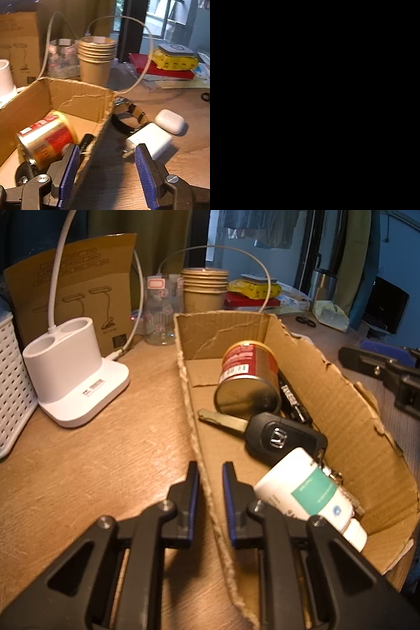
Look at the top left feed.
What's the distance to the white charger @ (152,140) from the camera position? About 21.9 cm.
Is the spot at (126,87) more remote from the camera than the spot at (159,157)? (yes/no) Yes.
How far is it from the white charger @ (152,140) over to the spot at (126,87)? About 19.0 cm.
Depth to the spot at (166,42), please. About 202.9 cm.
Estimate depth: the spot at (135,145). About 21.2 cm.
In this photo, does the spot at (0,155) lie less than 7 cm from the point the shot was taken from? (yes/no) No.
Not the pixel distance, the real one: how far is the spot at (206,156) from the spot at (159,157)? About 9.2 cm.
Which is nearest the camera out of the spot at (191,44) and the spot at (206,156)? The spot at (206,156).
